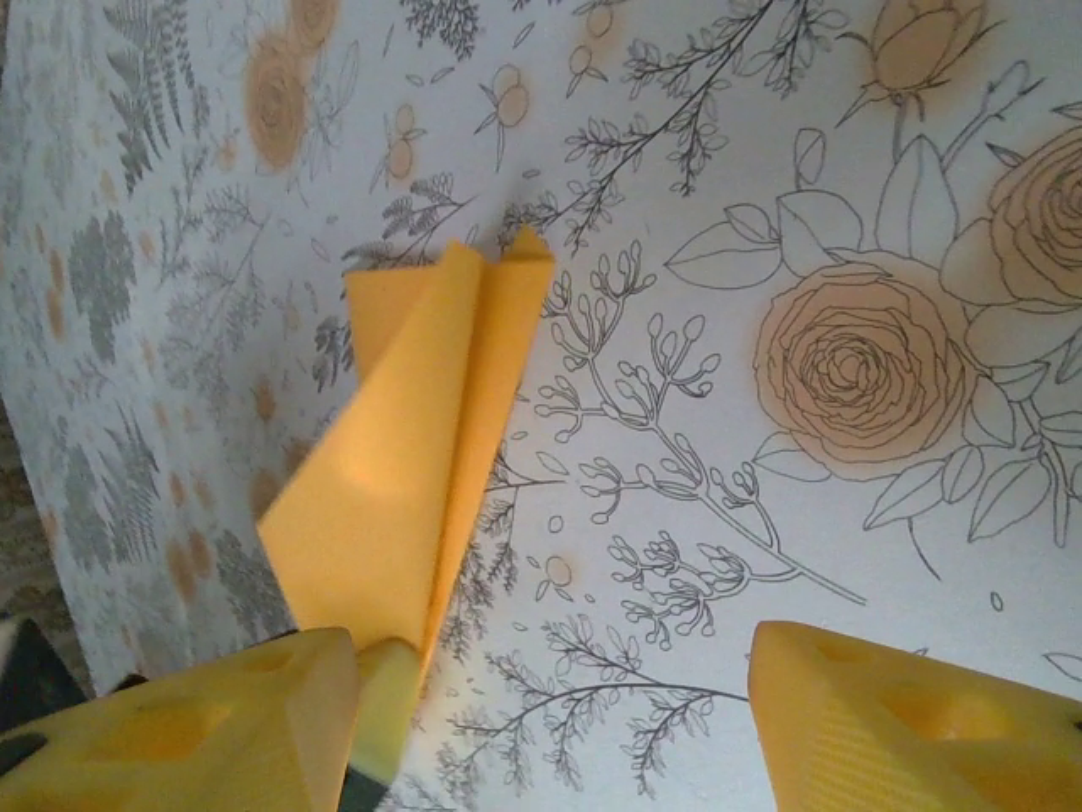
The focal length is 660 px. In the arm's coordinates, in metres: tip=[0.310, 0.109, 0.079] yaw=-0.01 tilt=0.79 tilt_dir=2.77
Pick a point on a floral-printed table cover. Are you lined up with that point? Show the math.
Floral-printed table cover: pixel (798, 406)
Where the gripper would land if lowered vertically: (764, 526)
Gap right in the picture ≈ 0.007 m
Gap up in the picture ≈ 0.027 m
Picture right, in the arm's axes = (cos(yaw), sin(yaw)) = (cos(-0.01), sin(-0.01)) = (1.000, -0.010)
Picture up, in the arm's axes = (-sin(yaw), cos(yaw)) = (0.010, 1.000)
Move = gap right × picture right + gap up × picture up = 0.007 × (1.000, -0.010) + 0.027 × (0.010, 1.000) = (0.007, 0.027) m
Goal = tip + move = (0.310, 0.109) + (0.007, 0.027) = (0.317, 0.136) m
Distance to move = √(0.007² + 0.027²) = 0.028 m
Lined up (within 0.02 m)? 0.028 ≥ 0.02, so no
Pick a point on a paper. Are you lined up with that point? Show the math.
Paper: pixel (366, 533)
Where the gripper would land if lowered vertically: (764, 526)
Gap right in the picture ≈ -0.097 m
Gap up in the picture ≈ -0.015 m
Picture right, in the arm's axes = (cos(yaw), sin(yaw)) = (cos(-0.01), sin(-0.01)) = (1.000, -0.010)
Picture up, in the arm's axes = (-sin(yaw), cos(yaw)) = (0.010, 1.000)
Move = gap right × picture right + gap up × picture up = -0.097 × (1.000, -0.010) + (-0.015) × (0.010, 1.000) = (-0.097, -0.014) m
Goal = tip + move = (0.310, 0.109) + (-0.097, -0.014) = (0.213, 0.095) m
Distance to move = √((-0.097)² + (-0.014)²) = 0.098 m
Lined up (within 0.02 m)? 0.098 ≥ 0.02, so no
